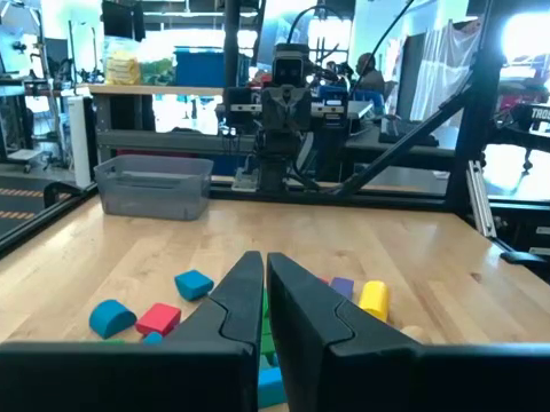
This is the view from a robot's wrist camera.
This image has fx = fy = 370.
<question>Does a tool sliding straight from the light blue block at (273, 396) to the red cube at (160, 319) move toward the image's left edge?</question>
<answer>yes</answer>
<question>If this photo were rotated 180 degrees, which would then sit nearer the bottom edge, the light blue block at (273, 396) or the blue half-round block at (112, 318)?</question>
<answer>the blue half-round block</answer>
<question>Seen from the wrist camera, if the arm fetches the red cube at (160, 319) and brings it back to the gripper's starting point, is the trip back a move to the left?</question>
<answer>no</answer>
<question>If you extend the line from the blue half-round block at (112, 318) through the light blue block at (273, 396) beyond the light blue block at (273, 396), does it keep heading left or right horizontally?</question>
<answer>right</answer>
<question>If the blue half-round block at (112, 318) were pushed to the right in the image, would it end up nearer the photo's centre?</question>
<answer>yes</answer>
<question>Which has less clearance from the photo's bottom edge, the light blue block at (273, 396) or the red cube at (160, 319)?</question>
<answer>the light blue block</answer>
